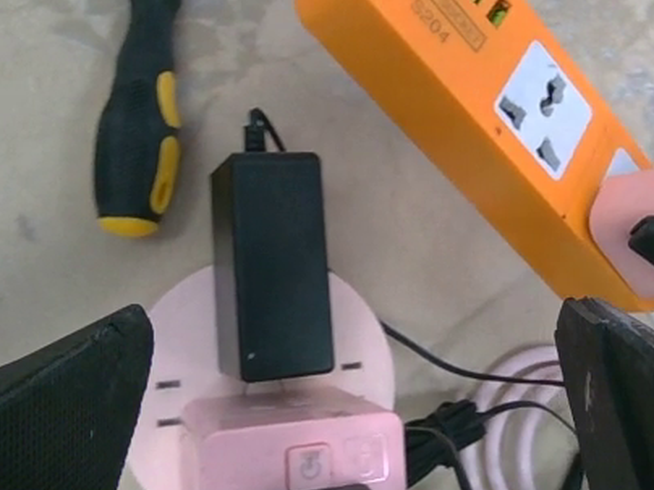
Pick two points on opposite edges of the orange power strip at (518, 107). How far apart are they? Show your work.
Actual size: about 5.6 cm
Edges: (446, 175), (571, 59)
Apparent size = sqrt((571 - 446)^2 + (175 - 59)^2) = 171 px
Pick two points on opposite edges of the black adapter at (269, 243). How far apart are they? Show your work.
Actual size: about 7.0 cm
Edges: (264, 152), (277, 379)
Apparent size = sqrt((277 - 264)^2 + (379 - 152)^2) = 227 px
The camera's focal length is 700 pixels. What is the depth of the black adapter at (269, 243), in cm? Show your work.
Depth = focal length * actual size / apparent size = 700 * 7.0 / 227 = 21.6 cm
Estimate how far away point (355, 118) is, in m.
0.31
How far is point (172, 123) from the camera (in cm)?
25.5
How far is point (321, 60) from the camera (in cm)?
30.5
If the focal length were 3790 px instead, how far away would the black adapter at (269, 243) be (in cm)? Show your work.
Depth = focal length * actual size / apparent size = 3790 * 7.0 / 227 = 116.9 cm
